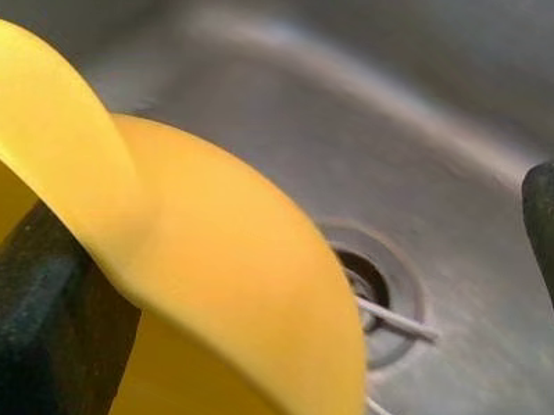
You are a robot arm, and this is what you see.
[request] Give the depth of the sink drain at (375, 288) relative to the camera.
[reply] 30.9 cm
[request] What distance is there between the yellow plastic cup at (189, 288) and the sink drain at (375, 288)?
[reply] 25.0 cm
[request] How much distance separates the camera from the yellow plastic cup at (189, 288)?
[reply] 7.0 cm
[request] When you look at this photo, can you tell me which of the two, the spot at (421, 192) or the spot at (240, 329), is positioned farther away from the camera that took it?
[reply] the spot at (421, 192)
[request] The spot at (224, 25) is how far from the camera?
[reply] 35.7 cm
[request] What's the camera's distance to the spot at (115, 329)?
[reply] 7.5 cm
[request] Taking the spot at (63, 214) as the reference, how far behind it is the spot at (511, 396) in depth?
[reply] 22.6 cm
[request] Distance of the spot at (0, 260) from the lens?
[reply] 6.7 cm
